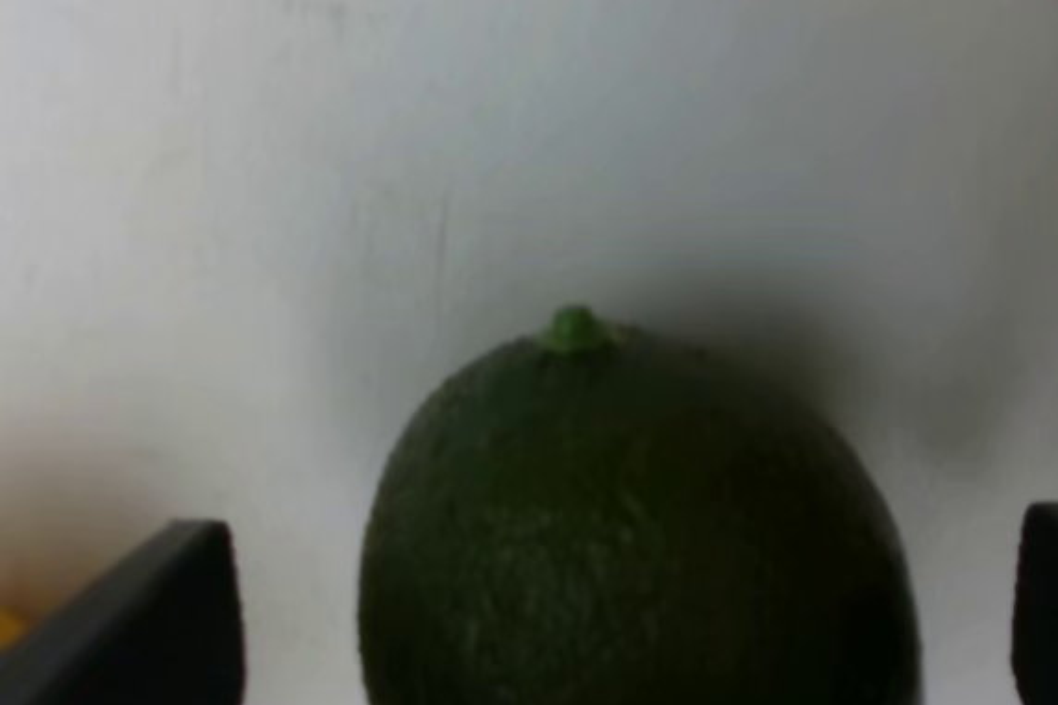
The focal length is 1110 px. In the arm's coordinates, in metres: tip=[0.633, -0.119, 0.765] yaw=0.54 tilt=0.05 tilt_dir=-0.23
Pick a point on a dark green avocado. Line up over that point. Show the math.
Dark green avocado: pixel (639, 546)
Where the gripper would land: (615, 428)
Gap right in the picture ≈ 0.000 m
Gap up in the picture ≈ 0.017 m (measured in the arm's xy plane; from this camera angle, the point appears below the landing spot)
Picture right, in the arm's axes = (cos(yaw), sin(yaw)) = (cos(0.54), sin(0.54)) = (0.858, 0.514)
Picture up, in the arm's axes = (-sin(yaw), cos(yaw)) = (-0.514, 0.858)
Move = gap right × picture right + gap up × picture up = 0.000 × (0.858, 0.514) + 0.017 × (-0.514, 0.858) = (-0.009, 0.015) m
New position = tip + move = (0.633, -0.119) + (-0.009, 0.015) = (0.624, -0.104) m
Length of the move = √((-0.009)² + 0.015²) = 0.017 m
Lined up before the move (within 0.02 m)? 0.017 < 0.02, so yes
